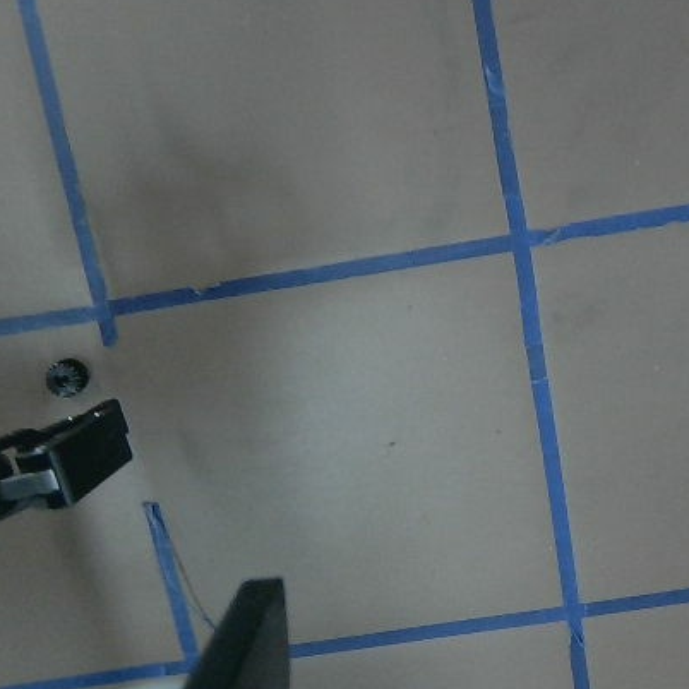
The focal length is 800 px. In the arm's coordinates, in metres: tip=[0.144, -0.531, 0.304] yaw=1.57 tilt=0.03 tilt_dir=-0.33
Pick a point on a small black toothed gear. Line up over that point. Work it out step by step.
Small black toothed gear: at (67, 377)
Spot straight below the gripper: (492, 328)
Gap right in the image ≈ -0.250 m
Gap up in the image ≈ -0.024 m
Image right, in the arm's axes = (cos(yaw), sin(yaw)) = (cos(1.57), sin(1.57)) = (0.001, 1.000)
Image up, in the arm's axes = (-sin(yaw), cos(yaw)) = (-1.000, 0.001)
Move = gap right × image right + gap up × image up = -0.250 × (0.001, 1.000) + (-0.024) × (-1.000, 0.001) = (0.024, -0.250) m
Goal = tip + move = (0.144, -0.531) + (0.024, -0.250) = (0.168, -0.781) m
Distance to move = √(0.024² + (-0.250)²) = 0.251 m
Lined up already (within 0.02 m)? 0.251 ≥ 0.02, so no
